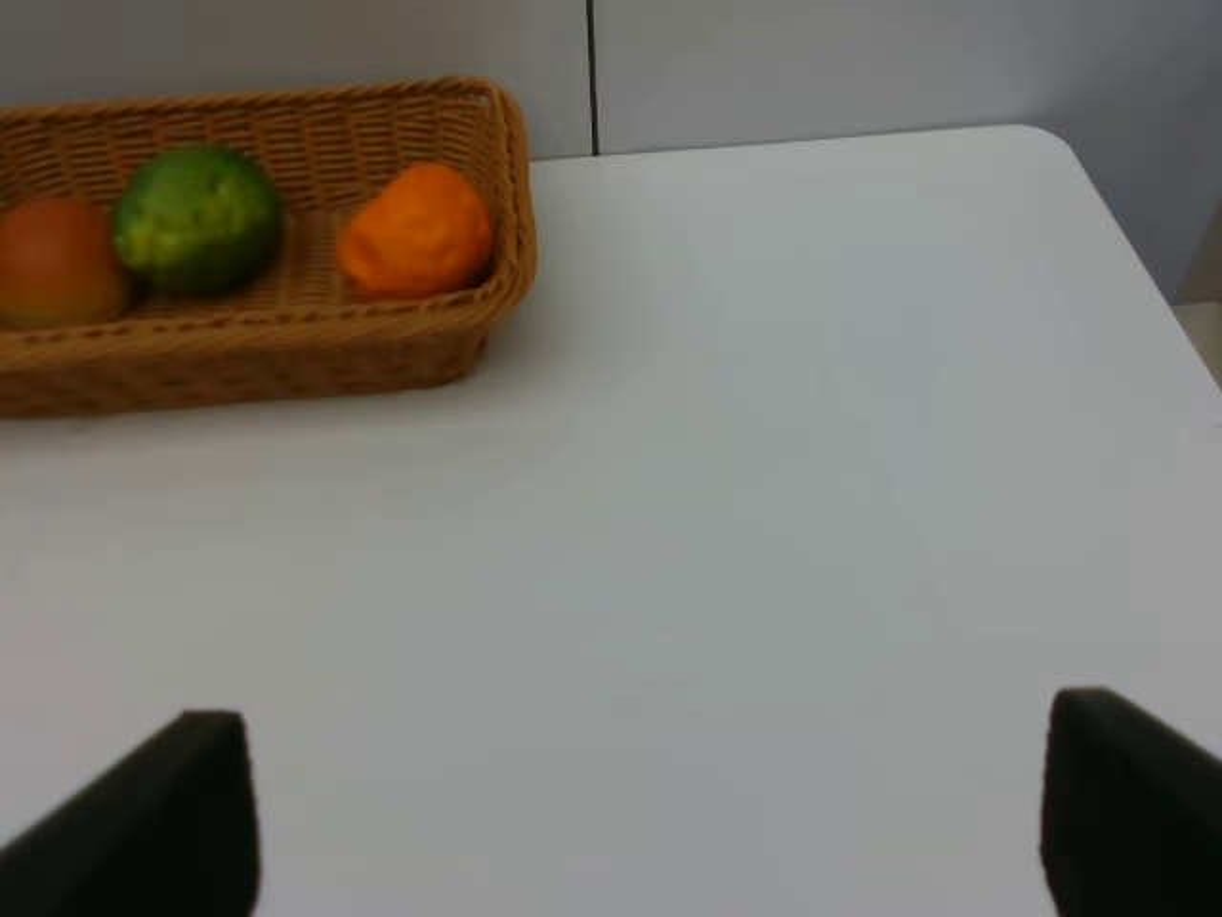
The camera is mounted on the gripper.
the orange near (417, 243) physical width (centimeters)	7.2
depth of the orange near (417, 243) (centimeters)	51.4
